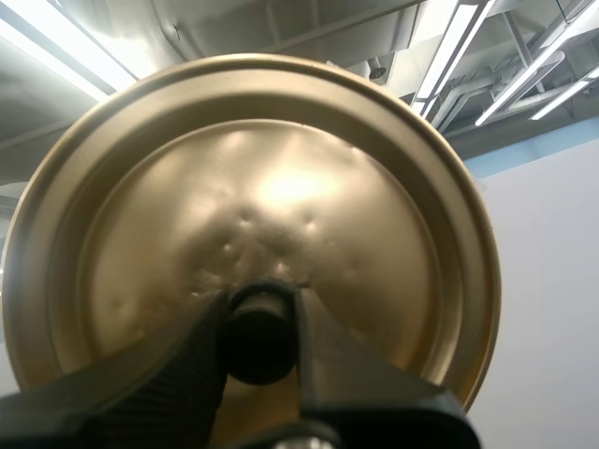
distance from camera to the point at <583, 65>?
338.4 centimetres.

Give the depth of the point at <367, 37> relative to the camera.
183.7 centimetres.

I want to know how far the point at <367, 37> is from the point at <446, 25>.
40.6 centimetres.

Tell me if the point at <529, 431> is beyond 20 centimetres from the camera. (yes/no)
Yes.

